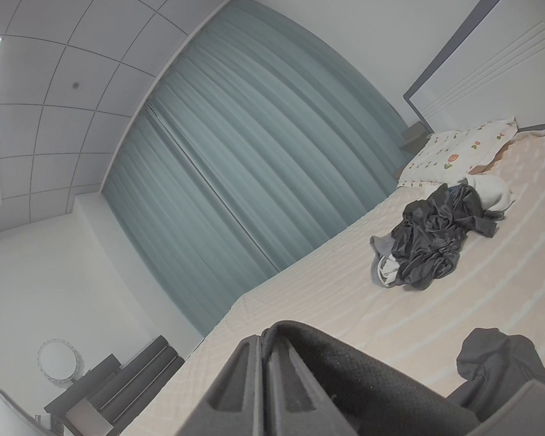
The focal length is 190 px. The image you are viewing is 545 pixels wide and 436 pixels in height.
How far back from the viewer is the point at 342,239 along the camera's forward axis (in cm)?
116.4

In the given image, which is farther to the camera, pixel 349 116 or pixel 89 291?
pixel 89 291

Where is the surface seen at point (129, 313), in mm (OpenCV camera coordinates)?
(-1995, 1300, 2075)

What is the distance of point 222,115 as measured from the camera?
1.749 metres

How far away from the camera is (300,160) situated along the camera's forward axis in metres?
1.646

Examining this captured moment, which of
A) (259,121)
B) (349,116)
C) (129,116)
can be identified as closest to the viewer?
(349,116)

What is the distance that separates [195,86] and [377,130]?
1829mm

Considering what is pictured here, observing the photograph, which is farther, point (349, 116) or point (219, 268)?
point (219, 268)

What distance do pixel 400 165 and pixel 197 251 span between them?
7.309ft

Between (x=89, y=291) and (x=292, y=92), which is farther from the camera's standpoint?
(x=89, y=291)

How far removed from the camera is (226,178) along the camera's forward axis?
1852mm

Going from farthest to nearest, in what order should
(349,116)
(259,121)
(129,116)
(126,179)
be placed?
(126,179), (129,116), (259,121), (349,116)

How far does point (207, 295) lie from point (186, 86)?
2.467 meters

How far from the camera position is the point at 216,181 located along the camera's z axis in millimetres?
1890

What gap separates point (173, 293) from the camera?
2.397m

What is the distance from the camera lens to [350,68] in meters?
1.396

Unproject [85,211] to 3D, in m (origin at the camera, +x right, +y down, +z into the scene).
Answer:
(-2.708, -0.172, 2.098)

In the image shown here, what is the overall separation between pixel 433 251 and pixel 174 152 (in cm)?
230.1

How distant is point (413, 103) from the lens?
101.7cm

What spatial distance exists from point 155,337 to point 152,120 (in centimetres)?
280.3

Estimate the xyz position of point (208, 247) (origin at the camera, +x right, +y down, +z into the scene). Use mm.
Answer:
(-705, 325, 2061)

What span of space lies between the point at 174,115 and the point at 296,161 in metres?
1.473

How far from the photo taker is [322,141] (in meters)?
1.571
